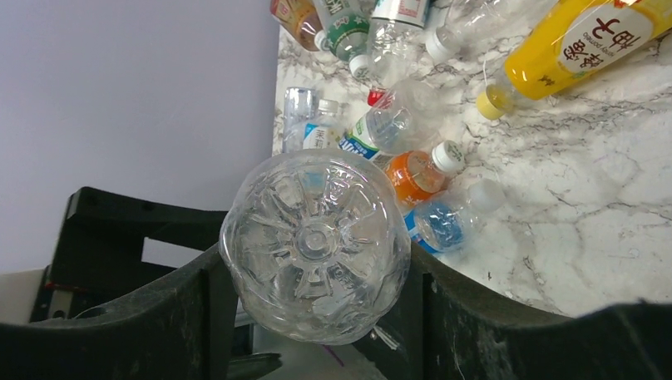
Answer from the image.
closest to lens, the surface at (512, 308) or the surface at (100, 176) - the surface at (512, 308)
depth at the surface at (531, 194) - 34 centimetres
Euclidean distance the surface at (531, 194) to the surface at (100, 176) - 75 centimetres
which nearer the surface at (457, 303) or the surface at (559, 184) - the surface at (457, 303)
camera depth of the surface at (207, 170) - 82 centimetres
